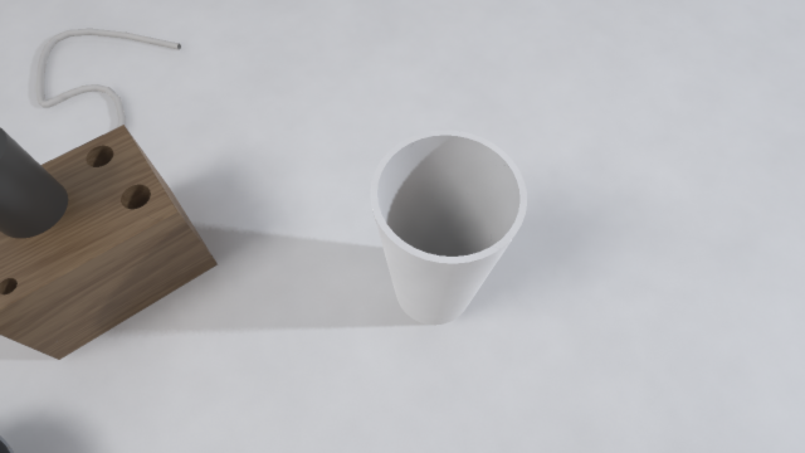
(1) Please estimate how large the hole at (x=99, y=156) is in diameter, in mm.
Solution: 14
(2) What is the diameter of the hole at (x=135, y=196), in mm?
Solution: 15
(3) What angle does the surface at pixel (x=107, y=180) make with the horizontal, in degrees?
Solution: 0
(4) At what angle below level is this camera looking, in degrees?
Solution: 62
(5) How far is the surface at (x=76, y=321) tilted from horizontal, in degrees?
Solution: 90
